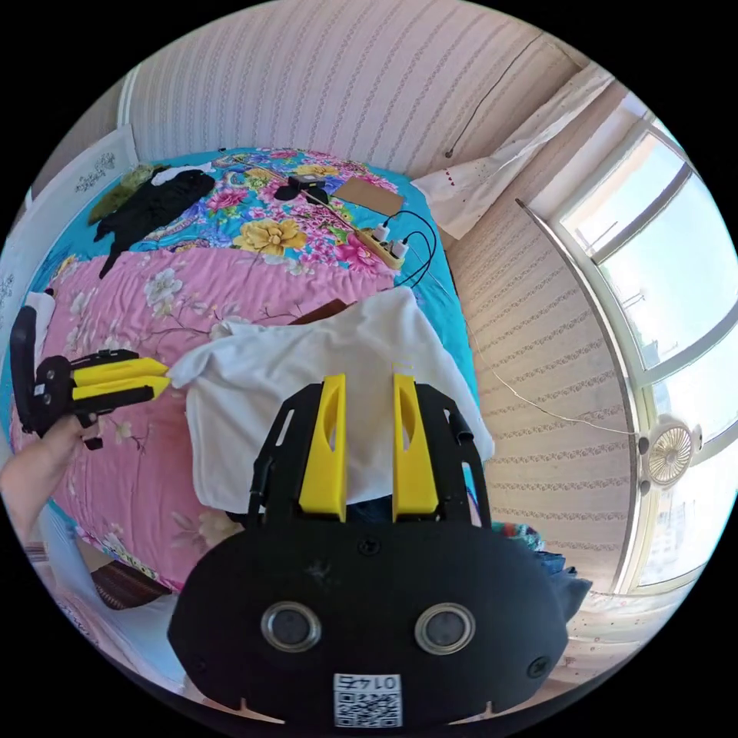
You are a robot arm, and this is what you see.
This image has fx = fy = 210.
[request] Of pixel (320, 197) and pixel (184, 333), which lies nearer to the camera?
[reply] Pixel (184, 333).
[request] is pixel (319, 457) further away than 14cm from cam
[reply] No.
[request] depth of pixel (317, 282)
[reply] 54.9cm.
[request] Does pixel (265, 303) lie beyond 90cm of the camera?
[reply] No.
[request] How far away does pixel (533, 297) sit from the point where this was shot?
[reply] 78.0cm.
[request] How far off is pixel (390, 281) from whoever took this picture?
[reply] 63.9cm.
